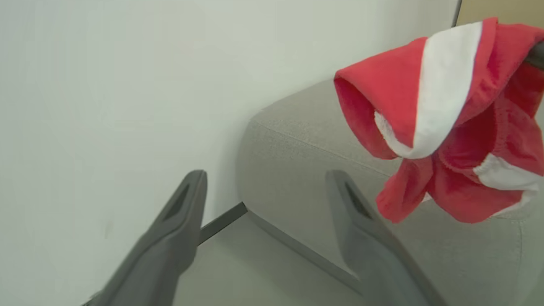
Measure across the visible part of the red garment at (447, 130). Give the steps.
Physical span ≈ 13.7 cm
Opposite edges: (372, 154), (540, 101)
Apparent span = √((540 − 372)² + (154 − 101)²) = 176 px
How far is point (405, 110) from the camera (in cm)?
19.3
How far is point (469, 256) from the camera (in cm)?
40.5
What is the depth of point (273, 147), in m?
0.609
